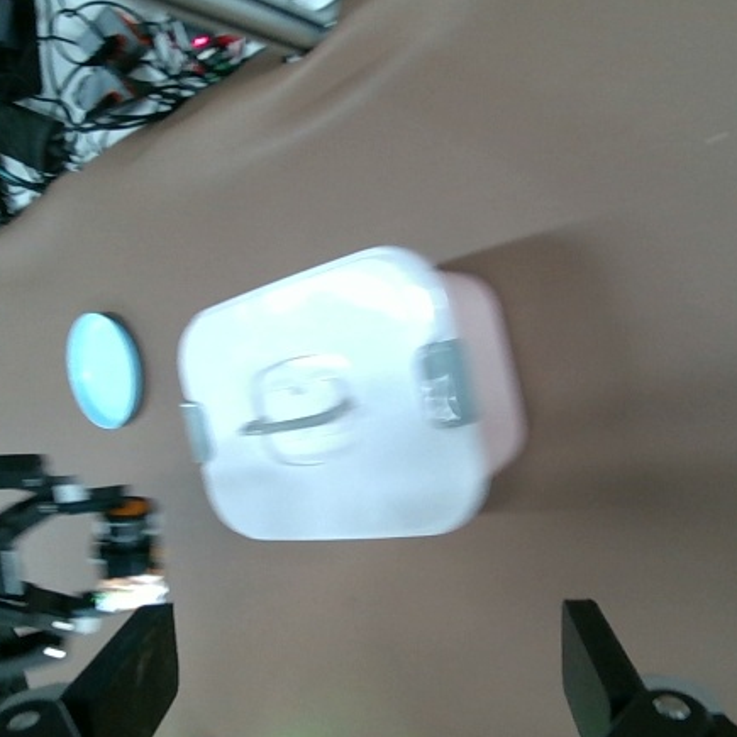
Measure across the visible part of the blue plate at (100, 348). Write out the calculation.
Actual size ≈ 18.6 cm
Edges: (104, 314), (104, 427)
Size in the image = 427 − 314 = 113 px
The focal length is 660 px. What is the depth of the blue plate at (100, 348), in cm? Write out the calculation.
Distance = focal length × actual size ÷ size in the image = 660 × 18.6 ÷ 113 = 108.6 cm
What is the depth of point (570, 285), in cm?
59.0
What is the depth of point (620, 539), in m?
0.597
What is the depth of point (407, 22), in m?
0.645
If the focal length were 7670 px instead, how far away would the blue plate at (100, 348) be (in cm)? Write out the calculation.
Distance = focal length × actual size ÷ size in the image = 7670 × 18.6 ÷ 113 = 1262.5 cm
